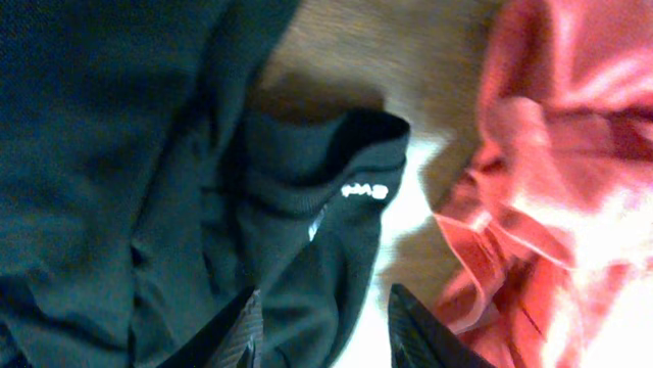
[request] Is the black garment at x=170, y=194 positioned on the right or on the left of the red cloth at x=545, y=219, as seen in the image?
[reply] Left.
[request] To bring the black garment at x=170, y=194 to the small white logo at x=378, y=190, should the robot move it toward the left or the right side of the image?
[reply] Right.
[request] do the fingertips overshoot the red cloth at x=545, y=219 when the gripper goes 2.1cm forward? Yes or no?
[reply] No.
